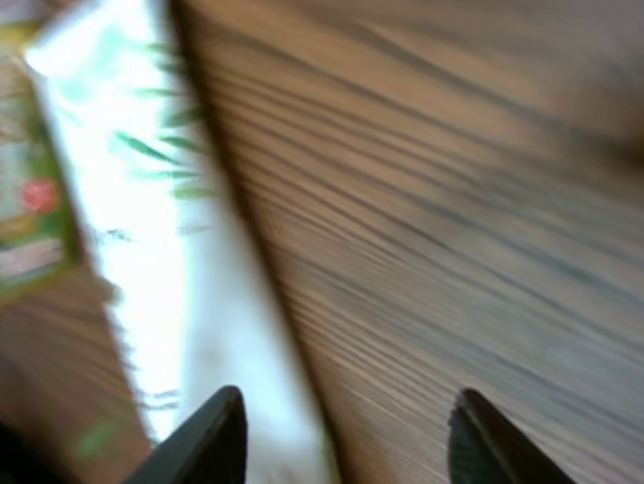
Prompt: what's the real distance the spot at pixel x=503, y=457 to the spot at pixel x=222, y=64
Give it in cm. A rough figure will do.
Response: Close to 13 centimeters.

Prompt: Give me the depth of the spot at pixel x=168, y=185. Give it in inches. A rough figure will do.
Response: The spot at pixel x=168, y=185 sits about 6 inches away.

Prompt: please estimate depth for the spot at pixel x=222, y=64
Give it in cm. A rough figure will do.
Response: Close to 16 centimeters.

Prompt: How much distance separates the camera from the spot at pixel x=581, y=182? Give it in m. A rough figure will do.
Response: Around 0.11 meters.

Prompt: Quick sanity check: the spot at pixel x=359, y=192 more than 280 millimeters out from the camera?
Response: no

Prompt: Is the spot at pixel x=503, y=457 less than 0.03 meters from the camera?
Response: no

